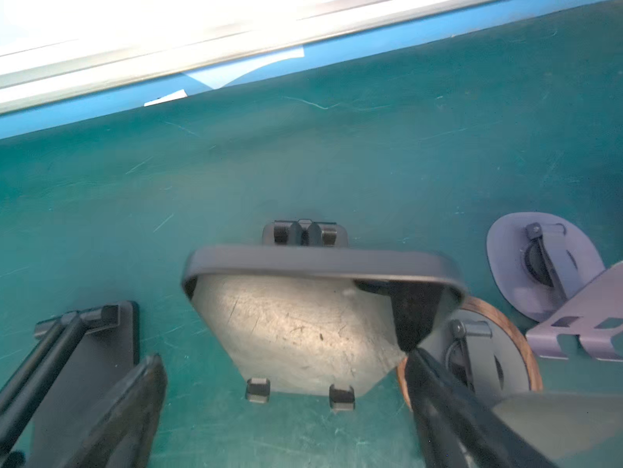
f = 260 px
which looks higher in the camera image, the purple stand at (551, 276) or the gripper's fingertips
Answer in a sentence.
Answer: The purple stand at (551, 276) is higher in the camera image.
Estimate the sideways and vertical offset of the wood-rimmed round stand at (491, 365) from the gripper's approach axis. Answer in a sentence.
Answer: Go 13.6 centimeters to the right and 6.0 centimeters down.
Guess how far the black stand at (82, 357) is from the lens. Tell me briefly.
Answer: 19.5 centimeters or so.
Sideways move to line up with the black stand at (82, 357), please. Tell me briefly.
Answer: 14.5 centimeters to the left or so.
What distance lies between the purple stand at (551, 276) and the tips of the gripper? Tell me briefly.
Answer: About 22.7 centimeters.
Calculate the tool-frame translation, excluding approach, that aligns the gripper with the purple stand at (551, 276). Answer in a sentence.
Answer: The sideways and vertical offset from the gripper's axis to the purple stand at (551, 276) is 20.3 centimeters to the right and 3.0 centimeters down.
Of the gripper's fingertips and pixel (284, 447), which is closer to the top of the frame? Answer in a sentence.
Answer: The gripper's fingertips are nearer the top of the frame than pixel (284, 447).
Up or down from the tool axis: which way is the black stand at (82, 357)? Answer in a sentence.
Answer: In the tool frame, the vertical direction toward the black stand at (82, 357) is down.
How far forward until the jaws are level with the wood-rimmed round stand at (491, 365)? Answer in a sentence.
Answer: I'd say 5.0 centimeters.
